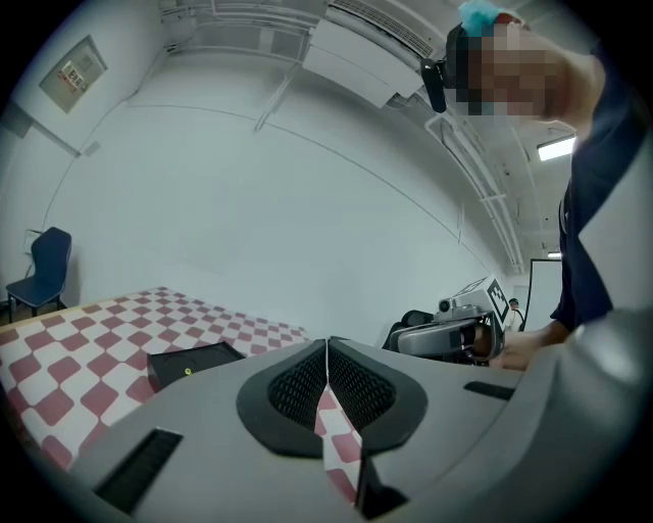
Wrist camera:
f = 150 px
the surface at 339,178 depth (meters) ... 1.119
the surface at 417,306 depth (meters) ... 1.404
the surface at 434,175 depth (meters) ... 1.566
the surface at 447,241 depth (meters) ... 1.603
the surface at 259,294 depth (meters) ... 0.930
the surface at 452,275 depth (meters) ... 1.644
